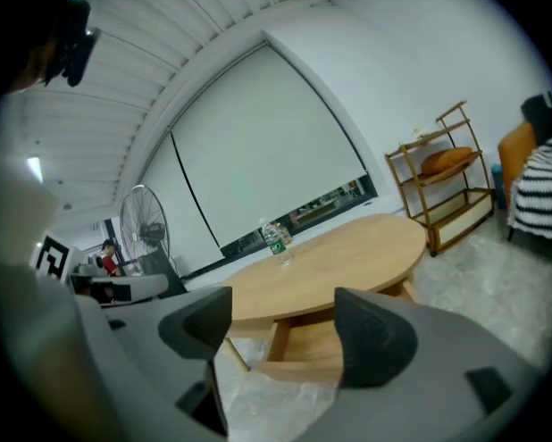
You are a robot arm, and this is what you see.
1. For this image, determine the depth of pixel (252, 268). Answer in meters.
The camera is 0.807 m from pixel (252, 268).
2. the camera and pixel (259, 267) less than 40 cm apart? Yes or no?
no
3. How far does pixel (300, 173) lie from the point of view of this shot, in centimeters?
117.9 cm from the camera.
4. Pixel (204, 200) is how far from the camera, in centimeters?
Estimated at 153.8 cm.
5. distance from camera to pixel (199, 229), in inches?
Roughly 65.2 in from the viewpoint.
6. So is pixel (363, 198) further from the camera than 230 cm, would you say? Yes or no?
no
